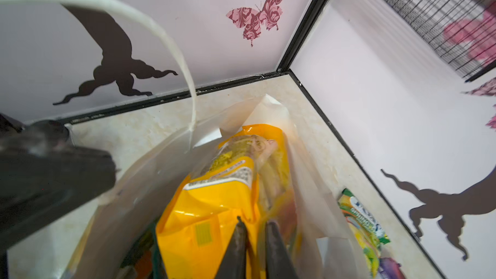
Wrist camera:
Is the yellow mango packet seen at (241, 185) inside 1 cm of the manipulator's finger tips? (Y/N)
N
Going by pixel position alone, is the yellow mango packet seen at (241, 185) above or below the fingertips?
above
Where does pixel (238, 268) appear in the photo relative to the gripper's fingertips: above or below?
below
